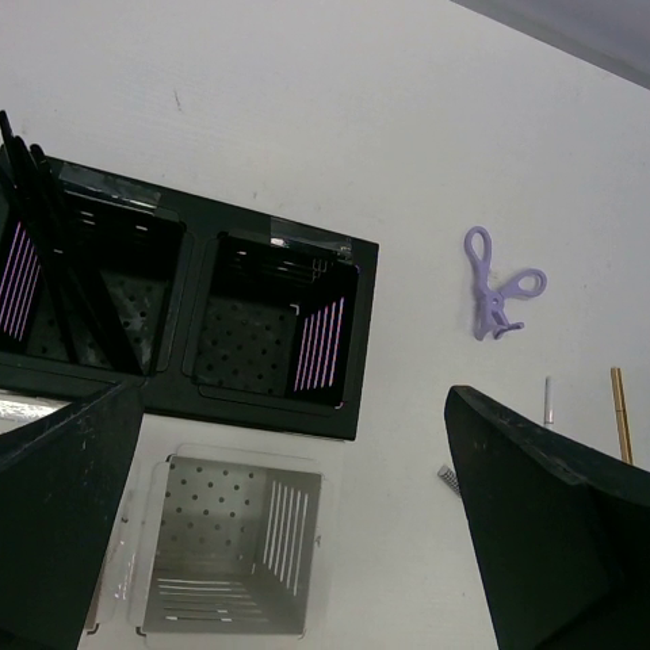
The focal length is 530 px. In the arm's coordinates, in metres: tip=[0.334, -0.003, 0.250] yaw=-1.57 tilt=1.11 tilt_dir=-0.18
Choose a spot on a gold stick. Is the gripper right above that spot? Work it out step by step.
Gold stick: pixel (614, 371)
Going straight down, the gripper lands at: (224, 410)
Offset right in the picture ≈ 0.382 m
Offset up in the picture ≈ 0.048 m
Picture right, in the arm's axes = (cos(yaw), sin(yaw)) = (cos(-1.57), sin(-1.57)) = (0.001, -1.000)
Picture up, in the arm's axes = (-sin(yaw), cos(yaw)) = (1.000, 0.001)
Move = offset right × picture right + offset up × picture up = 0.382 × (0.001, -1.000) + 0.048 × (1.000, 0.001) = (0.048, -0.382) m
New position = tip + move = (0.334, -0.003) + (0.048, -0.382) = (0.382, -0.385) m
Length of the move = √(0.048² + (-0.382)²) = 0.385 m
Lined up (within 0.02 m)? 0.385 ≥ 0.02, so no
